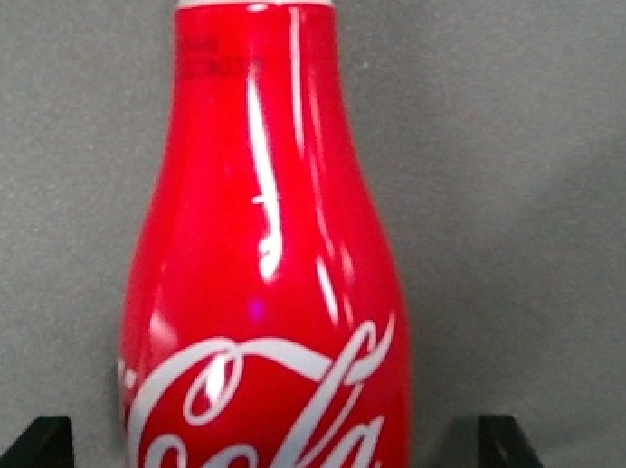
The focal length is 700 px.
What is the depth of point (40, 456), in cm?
12.5
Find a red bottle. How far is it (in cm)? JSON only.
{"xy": [266, 355], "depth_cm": 10.1}
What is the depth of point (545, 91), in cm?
14.5
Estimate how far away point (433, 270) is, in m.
0.15
